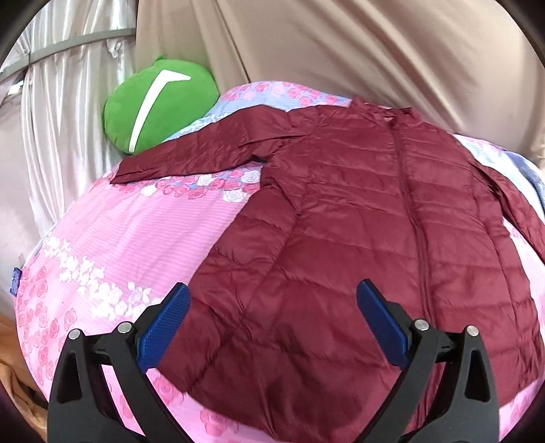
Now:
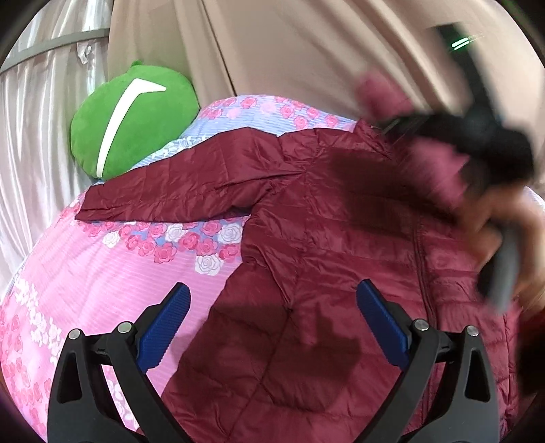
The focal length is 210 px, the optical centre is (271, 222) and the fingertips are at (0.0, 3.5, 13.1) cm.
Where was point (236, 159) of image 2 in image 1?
[255, 126]
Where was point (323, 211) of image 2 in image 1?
[323, 159]
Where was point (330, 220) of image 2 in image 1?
[328, 165]
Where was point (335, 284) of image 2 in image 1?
[333, 200]
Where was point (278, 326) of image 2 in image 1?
[289, 224]
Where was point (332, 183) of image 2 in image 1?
[331, 141]
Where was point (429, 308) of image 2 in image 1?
[416, 225]
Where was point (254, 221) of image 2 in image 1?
[270, 164]
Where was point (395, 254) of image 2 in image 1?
[383, 187]
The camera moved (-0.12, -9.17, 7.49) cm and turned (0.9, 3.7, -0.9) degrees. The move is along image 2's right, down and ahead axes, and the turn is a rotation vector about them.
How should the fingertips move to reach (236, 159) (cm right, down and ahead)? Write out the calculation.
Same point in image 1: (255, 126)
Lens distortion: too large to triangulate
Estimated depth ~ 33.4 cm
Right of the camera ~ -5.7 cm
Down from the camera ~ -10.3 cm
Offset = (right, down, depth) - fingertips = (-5.7, -10.3, 33.4) - (0.0, 3.5, 13.1) = (-5.7, -13.8, 20.3) cm
Between the fingers? no
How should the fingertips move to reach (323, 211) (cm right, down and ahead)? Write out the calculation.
Same point in image 1: (323, 159)
Lens distortion: too large to triangulate
Estimated depth ~ 28.5 cm
Right of the camera = (x - centre x) * depth / focal length = (323 - 271) * 28.5 / 210 = 7.1 cm
Down from the camera = (y - centre y) * depth / focal length = (211 - 222) * 28.5 / 210 = -1.5 cm
Offset = (right, down, depth) - fingertips = (7.1, -1.5, 28.5) - (0.0, 3.5, 13.1) = (7.1, -5.0, 15.4) cm
Between the fingers? no
